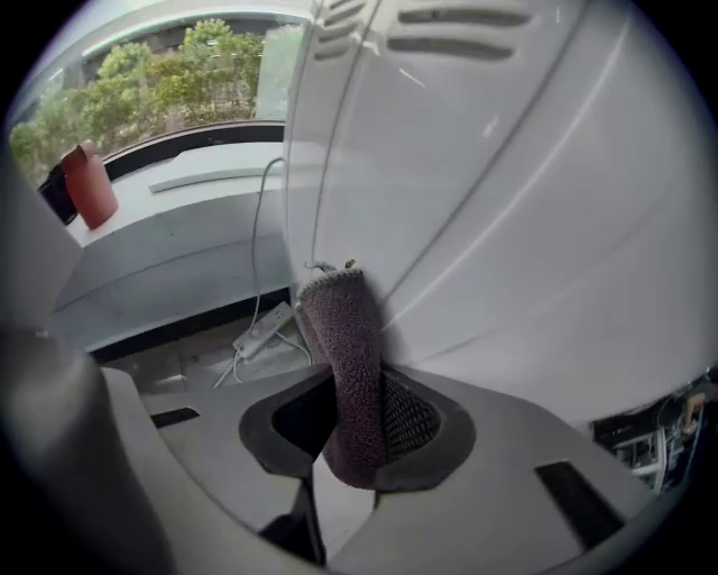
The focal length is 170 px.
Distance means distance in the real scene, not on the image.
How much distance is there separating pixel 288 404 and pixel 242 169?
0.36m

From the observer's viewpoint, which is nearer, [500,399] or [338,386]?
[500,399]

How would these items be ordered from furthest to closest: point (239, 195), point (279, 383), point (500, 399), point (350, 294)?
point (239, 195), point (350, 294), point (279, 383), point (500, 399)

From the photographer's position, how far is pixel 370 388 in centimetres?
9.2

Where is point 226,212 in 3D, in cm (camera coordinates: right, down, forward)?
(-21.5, -11.3, 22.0)

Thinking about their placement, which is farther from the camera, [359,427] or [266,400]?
[359,427]

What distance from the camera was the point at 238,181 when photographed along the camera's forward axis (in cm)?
22.6

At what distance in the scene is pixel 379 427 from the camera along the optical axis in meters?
0.09

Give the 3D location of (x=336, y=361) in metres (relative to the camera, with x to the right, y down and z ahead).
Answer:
(-0.014, 0.044, 0.091)

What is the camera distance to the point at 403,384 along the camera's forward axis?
7.9cm

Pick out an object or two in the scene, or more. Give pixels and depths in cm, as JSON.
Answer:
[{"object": "cloth", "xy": [342, 338], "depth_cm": 9.3}]

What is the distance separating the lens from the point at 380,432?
89 millimetres

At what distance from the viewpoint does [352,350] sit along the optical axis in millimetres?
92

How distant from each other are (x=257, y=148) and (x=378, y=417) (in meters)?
0.51

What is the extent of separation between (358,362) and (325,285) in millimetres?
47

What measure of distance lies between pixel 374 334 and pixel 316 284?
1.73 inches

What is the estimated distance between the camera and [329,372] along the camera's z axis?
0.305ft

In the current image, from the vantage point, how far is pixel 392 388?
0.09 m
